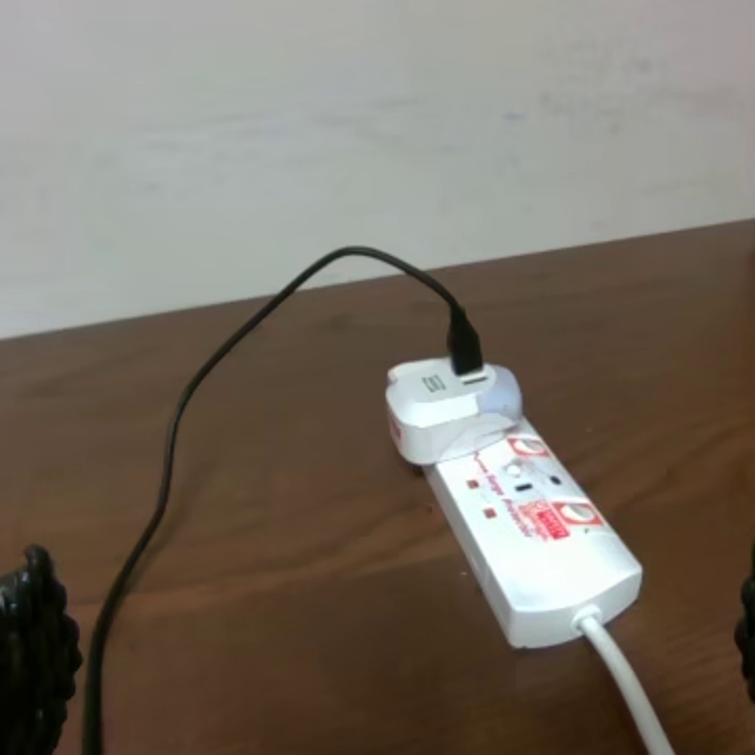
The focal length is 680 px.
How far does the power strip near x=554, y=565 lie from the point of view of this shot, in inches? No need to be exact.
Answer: 11 in
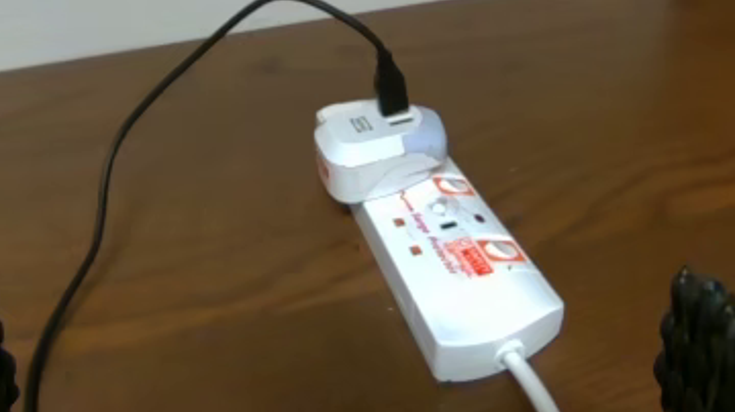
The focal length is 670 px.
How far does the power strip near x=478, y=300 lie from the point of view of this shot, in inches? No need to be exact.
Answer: 11 in
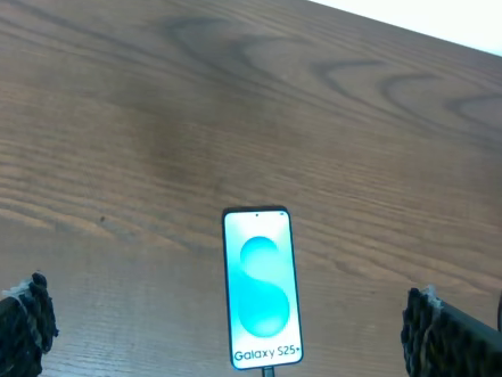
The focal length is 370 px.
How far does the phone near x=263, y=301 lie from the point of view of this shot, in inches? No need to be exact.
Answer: 15 in
